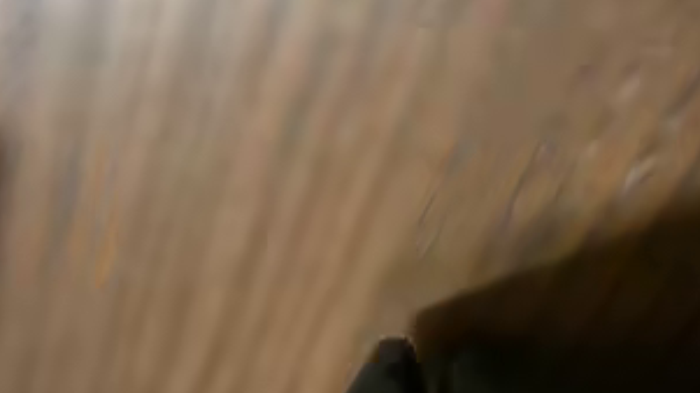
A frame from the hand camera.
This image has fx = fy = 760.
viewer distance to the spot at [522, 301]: 3.6in
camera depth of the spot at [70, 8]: 3.4in
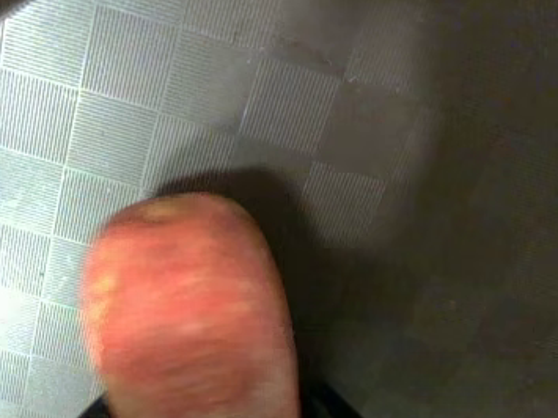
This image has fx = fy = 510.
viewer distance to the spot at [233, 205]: 3.0in
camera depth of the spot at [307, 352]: 3.6in
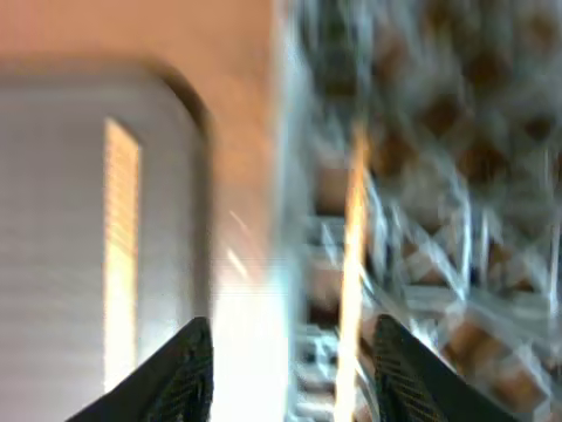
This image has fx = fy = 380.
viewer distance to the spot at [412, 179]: 8.8in
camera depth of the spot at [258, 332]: 9.5in
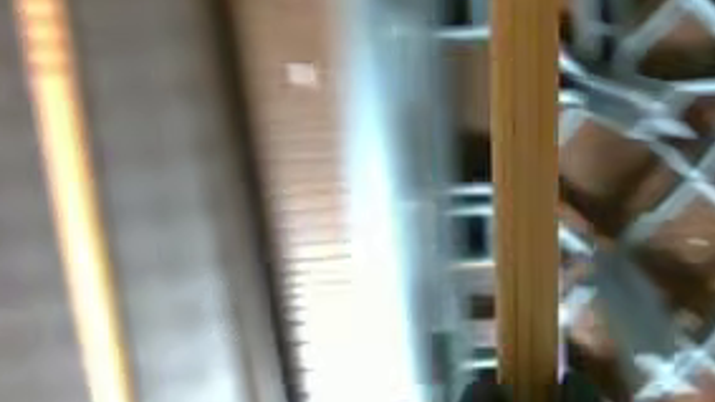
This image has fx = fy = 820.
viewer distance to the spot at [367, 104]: 6.0in
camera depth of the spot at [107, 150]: 10.4in
